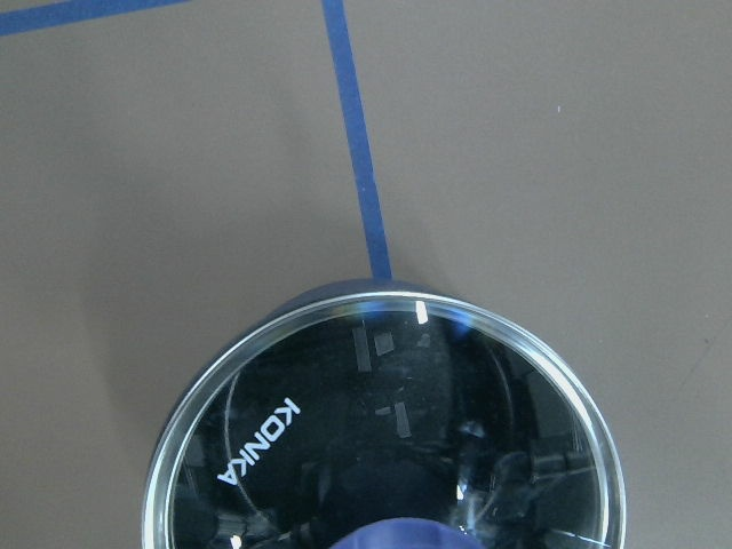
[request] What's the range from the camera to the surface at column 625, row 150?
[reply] Maybe 10.7 inches.
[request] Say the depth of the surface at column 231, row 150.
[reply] It's about 10.3 inches away.
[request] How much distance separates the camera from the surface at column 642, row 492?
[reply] It's roughly 11.6 inches from the lens.
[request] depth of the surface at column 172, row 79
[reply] 10.1 inches, roughly.
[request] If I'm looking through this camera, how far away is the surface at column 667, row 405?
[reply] 11.4 inches from the camera.
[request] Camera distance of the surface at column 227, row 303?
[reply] The depth is 10.7 inches.
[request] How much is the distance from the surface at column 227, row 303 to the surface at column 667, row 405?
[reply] The distance is about 9.6 inches.
